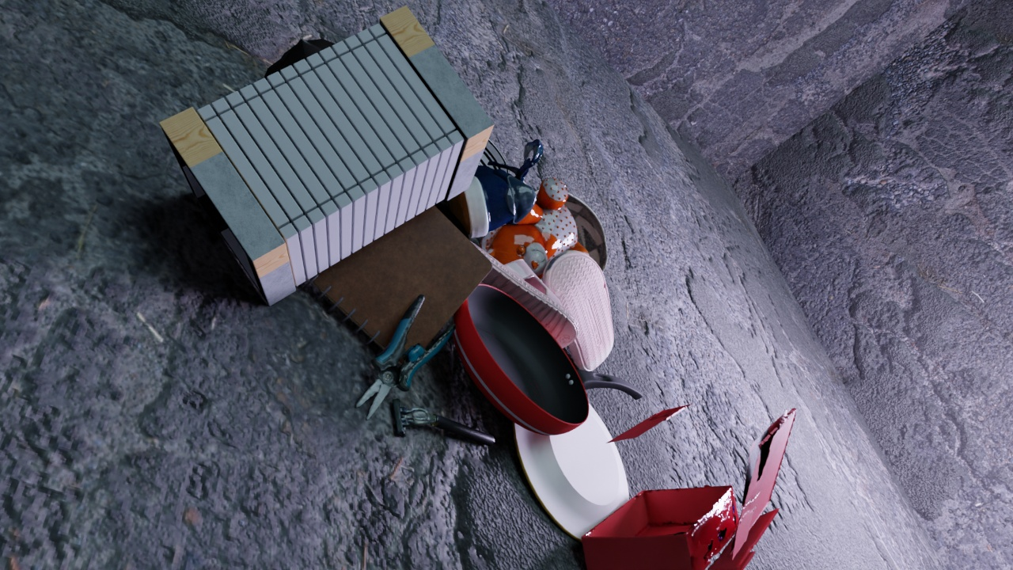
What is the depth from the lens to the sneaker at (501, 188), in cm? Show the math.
Edge pixels: (448, 201), (537, 163)
Actual size across the line of sight ≈ 13.6 cm
Apparent size = sqrt((537 - 448)^2 + (201 - 163)^2) = 97 px
Focal length ≈ 730 px
Depth = focal length * actual size / apparent size = 730 * 13.6 / 97 = 102.4 cm
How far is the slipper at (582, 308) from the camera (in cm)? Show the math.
Edge pixels: (564, 252), (603, 362)
Actual size across the line of sight ≈ 17.6 cm
Apparent size = sqrt((603 - 564)^2 + (362 - 252)^2) = 117 px
Depth = focal length * actual size / apparent size = 730 * 17.6 / 117 = 109.8 cm
